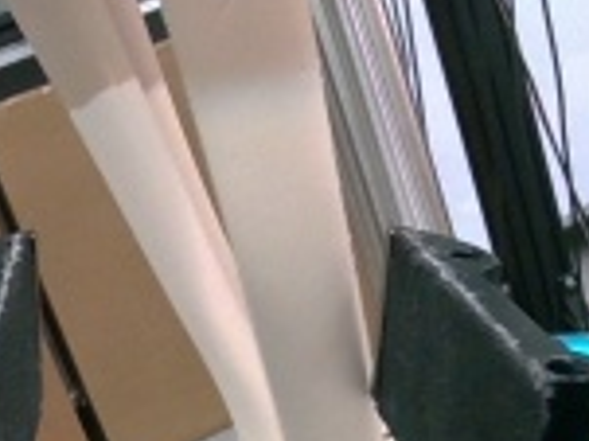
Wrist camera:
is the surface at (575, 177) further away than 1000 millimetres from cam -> yes
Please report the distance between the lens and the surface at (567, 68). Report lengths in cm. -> 236.1 centimetres from the camera.
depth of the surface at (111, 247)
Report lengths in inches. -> Depth: 72.8 inches.
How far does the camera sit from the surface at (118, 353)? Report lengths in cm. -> It's about 188.0 centimetres away.
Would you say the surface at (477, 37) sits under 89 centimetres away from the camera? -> no
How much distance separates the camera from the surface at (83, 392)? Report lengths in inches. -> It's roughly 75.2 inches from the lens.
